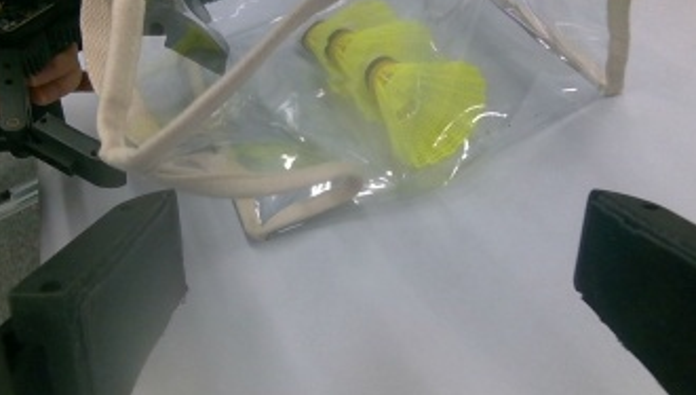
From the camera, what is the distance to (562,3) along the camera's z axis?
0.341 m

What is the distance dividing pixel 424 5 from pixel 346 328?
0.869ft

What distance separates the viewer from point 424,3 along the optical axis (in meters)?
0.365

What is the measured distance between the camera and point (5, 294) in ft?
3.600

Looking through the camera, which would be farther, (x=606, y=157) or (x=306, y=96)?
(x=306, y=96)

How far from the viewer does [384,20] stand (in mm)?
290

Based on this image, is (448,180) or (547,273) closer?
(547,273)

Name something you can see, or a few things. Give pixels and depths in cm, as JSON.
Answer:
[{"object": "shuttlecocks", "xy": [418, 98], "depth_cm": 24.7}]

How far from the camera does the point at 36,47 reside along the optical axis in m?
0.218

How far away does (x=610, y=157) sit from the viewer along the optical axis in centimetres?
26.2

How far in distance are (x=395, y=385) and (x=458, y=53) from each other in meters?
0.227

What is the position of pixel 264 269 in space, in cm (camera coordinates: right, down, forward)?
(-4.6, 3.9, 25.4)

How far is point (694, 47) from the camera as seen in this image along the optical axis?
297mm

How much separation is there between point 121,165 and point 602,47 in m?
0.312

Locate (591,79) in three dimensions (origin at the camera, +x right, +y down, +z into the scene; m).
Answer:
(0.155, -0.076, 0.292)

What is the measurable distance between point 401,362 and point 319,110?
0.566ft

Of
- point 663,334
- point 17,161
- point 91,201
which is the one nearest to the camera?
point 663,334

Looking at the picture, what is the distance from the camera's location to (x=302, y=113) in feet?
1.028
